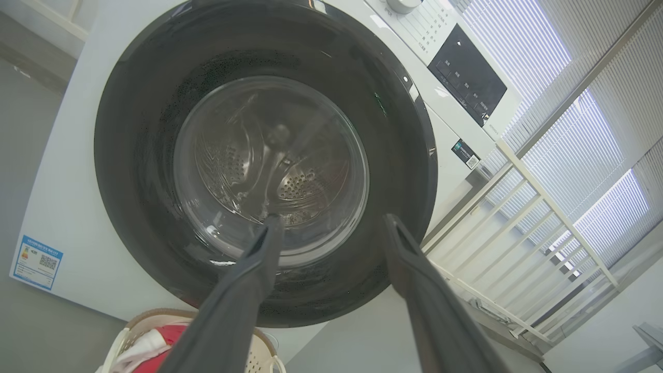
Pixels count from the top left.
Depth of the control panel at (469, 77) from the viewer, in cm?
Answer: 42.4
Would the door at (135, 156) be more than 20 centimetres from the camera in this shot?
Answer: Yes.
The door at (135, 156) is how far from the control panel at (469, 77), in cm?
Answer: 54.7
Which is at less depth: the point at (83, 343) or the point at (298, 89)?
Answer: point at (298, 89)
